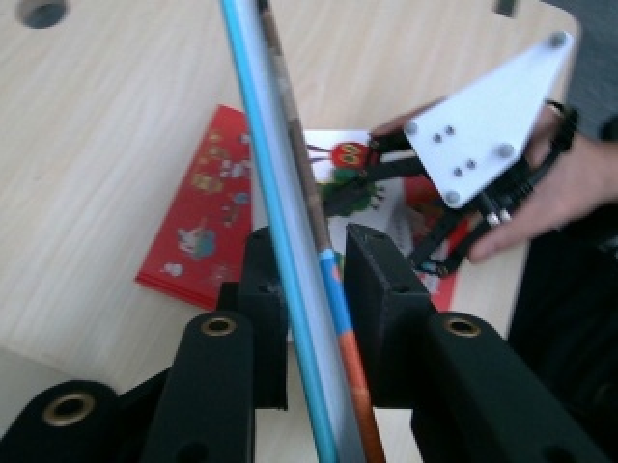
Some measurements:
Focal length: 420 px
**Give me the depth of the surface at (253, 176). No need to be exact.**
36 centimeters.

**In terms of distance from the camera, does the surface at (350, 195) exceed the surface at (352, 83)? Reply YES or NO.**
NO.

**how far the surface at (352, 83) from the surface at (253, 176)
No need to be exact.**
15 centimeters.

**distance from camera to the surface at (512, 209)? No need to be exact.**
25 centimeters.

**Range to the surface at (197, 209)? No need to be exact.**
34 centimeters.

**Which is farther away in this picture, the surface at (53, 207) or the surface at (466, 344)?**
The surface at (53, 207).

